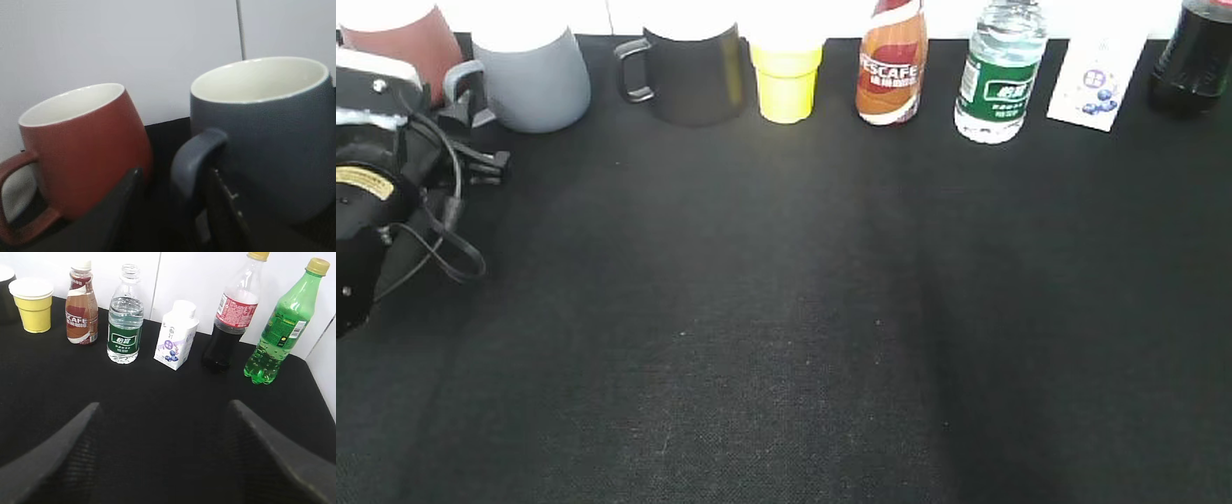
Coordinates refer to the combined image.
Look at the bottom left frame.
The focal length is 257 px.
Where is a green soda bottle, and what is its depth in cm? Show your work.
Position in the image: (278, 325)
Opposite edges: (273, 312), (303, 330)
Size in the image = √((303 − 273)² + (330 − 312)²) = 35 px
True size ≈ 5.7 cm
Depth = focal length × true size / size in the image = 257 × 5.7 / 35 = 41.9 cm
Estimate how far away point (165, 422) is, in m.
0.389
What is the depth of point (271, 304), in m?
0.581
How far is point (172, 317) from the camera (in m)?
0.456
